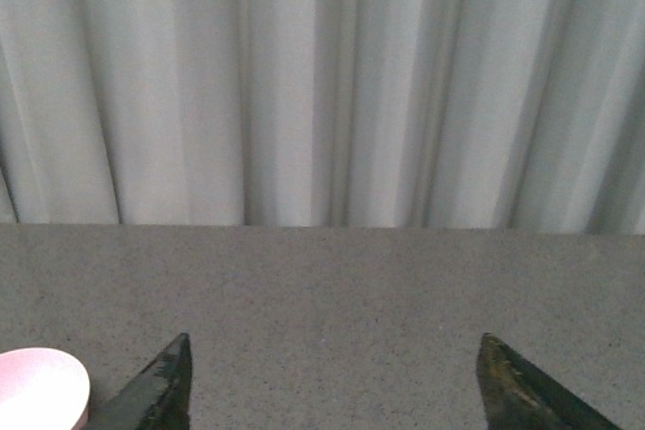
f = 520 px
[request] how far in front of the tool tip is the bowl located at (11, 411), along the approach
[reply] 22.4 centimeters.
[request] The bowl located at (11, 411), left of the hand or right of it?
[reply] Left.
